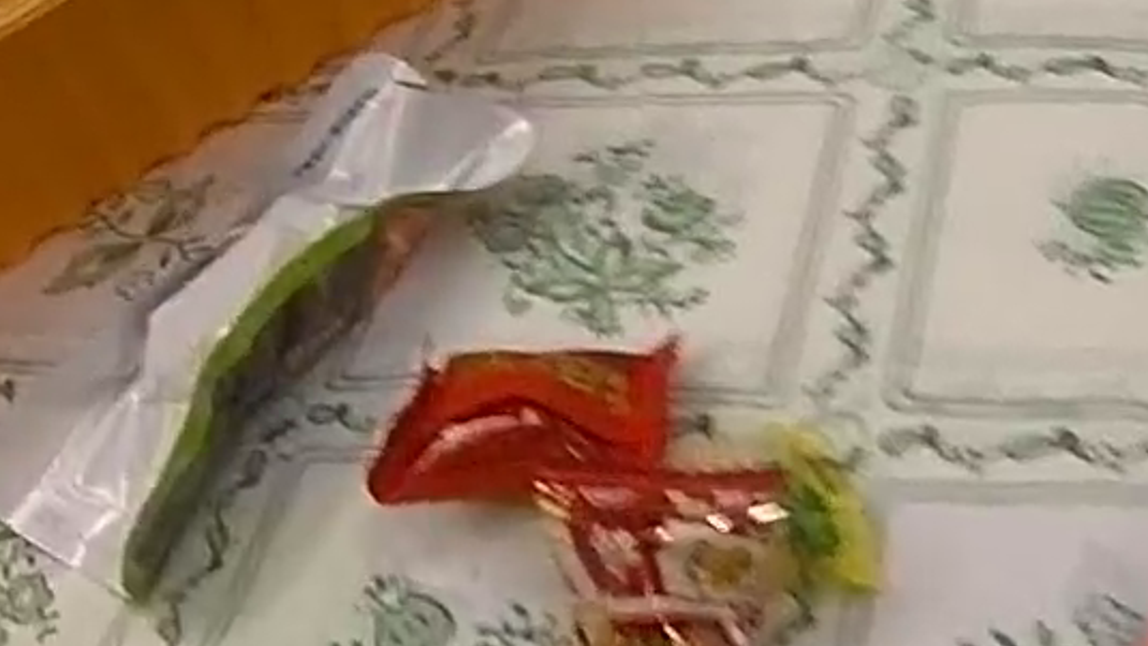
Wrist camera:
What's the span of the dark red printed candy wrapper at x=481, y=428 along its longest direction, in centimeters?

4.4 centimeters

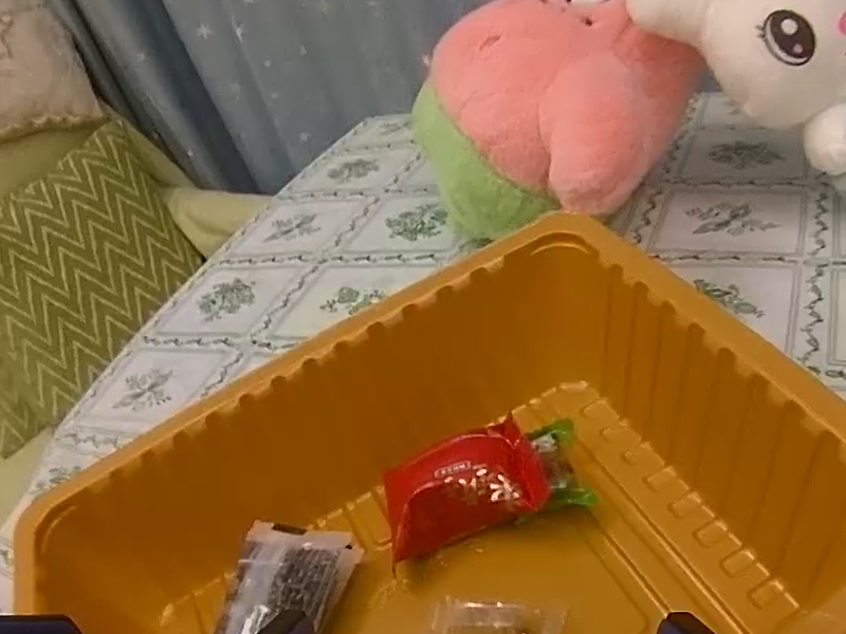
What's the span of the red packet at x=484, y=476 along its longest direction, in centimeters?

5.8 centimeters

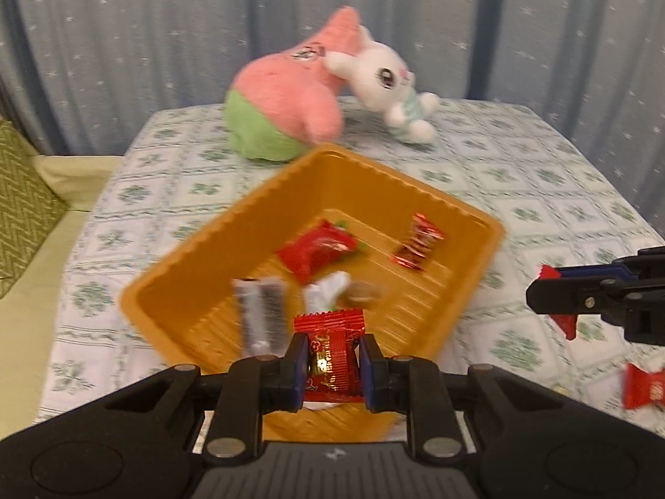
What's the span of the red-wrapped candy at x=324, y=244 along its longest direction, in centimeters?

6.5 centimeters

